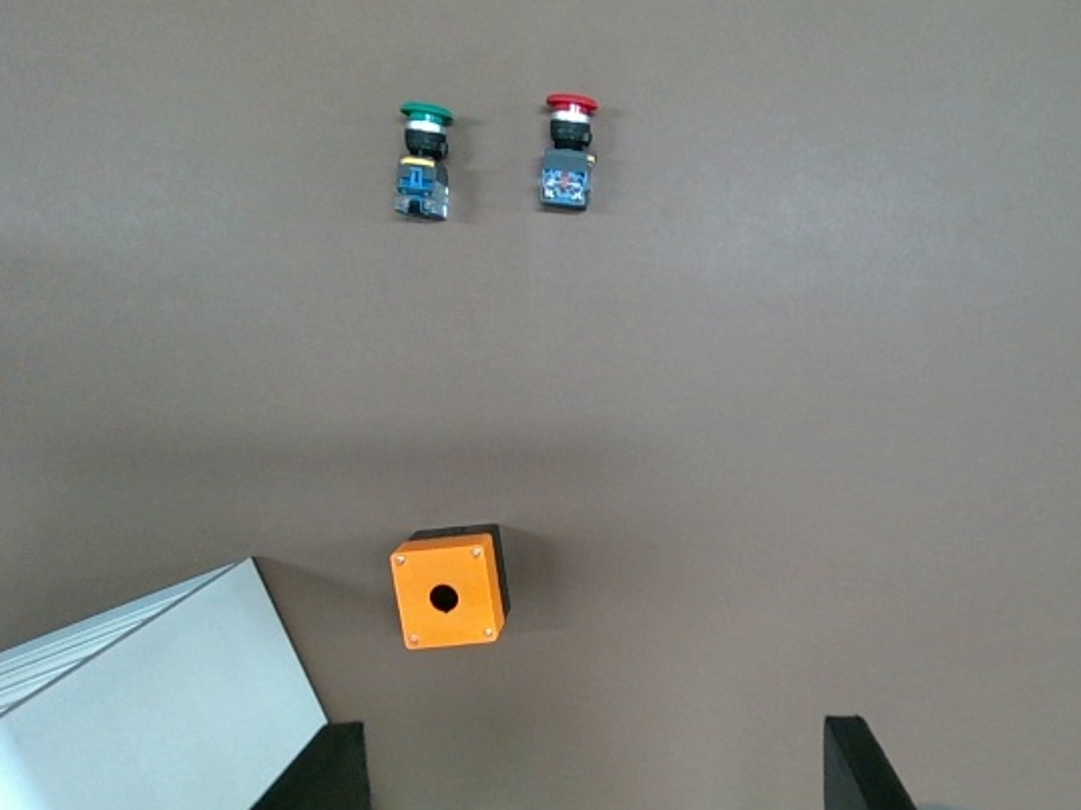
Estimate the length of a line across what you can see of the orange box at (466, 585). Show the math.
Physical span ≈ 8.3 cm
Endpoints: (396, 594), (506, 580)
Span in pixels = √((506 − 396)² + (594 − 580)²) = 111 px
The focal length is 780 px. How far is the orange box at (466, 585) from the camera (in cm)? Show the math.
Depth = focal length × physical span ÷ span in pixels = 780 × 8.3 ÷ 111 = 58.3 cm
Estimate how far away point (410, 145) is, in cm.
56.6
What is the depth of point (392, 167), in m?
0.595
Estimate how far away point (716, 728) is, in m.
0.676
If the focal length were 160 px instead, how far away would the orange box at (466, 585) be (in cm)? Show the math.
Depth = focal length × physical span ÷ span in pixels = 160 × 8.3 ÷ 111 = 12.0 cm
